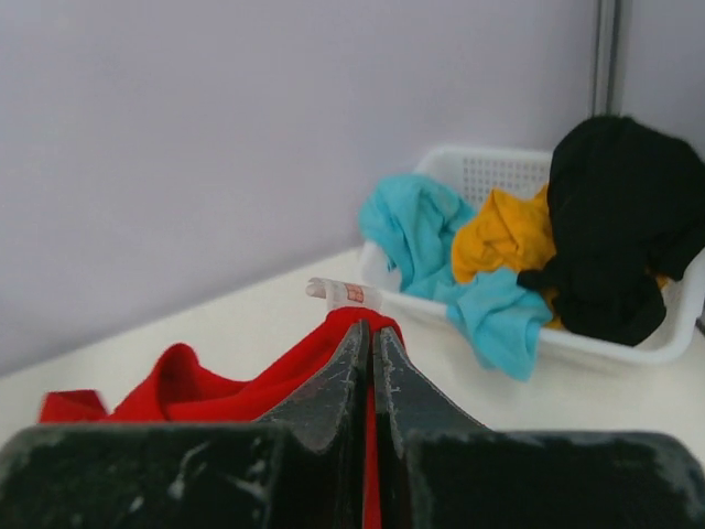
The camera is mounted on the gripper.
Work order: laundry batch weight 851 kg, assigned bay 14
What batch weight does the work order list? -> 851 kg
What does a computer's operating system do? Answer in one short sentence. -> It manages the hardware and lets other programs run.
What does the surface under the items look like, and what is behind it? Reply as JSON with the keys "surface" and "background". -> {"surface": "plain off-white flat surface", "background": "plain pale greyish wall or panel"}
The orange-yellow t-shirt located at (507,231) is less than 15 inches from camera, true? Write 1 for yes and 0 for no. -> 0
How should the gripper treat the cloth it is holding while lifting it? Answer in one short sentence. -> Keep a firm grip and lift it slowly so the soft fabric doesn't slip or snag.
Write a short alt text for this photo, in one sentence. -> A dark gripper pinches a piece of red fabric near a white basket of colourful cloth.
